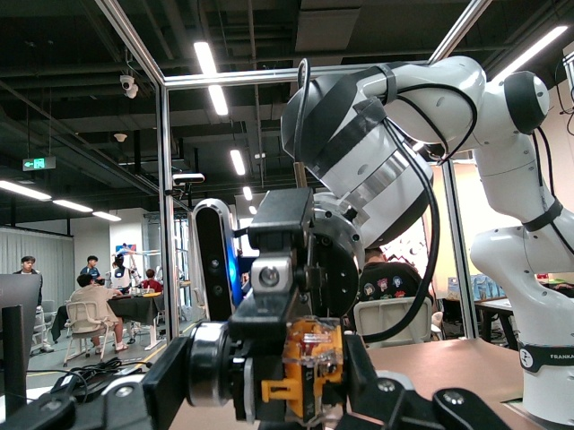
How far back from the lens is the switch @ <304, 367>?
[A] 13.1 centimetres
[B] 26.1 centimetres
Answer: [A]
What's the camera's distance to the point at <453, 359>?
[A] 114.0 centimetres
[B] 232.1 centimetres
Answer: [A]
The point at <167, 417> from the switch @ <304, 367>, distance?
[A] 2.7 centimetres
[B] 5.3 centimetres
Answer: [B]
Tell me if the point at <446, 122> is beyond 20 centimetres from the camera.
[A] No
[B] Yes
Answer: [B]
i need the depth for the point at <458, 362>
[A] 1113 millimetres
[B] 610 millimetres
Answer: [A]
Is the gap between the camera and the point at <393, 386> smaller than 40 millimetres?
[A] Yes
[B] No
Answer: [B]
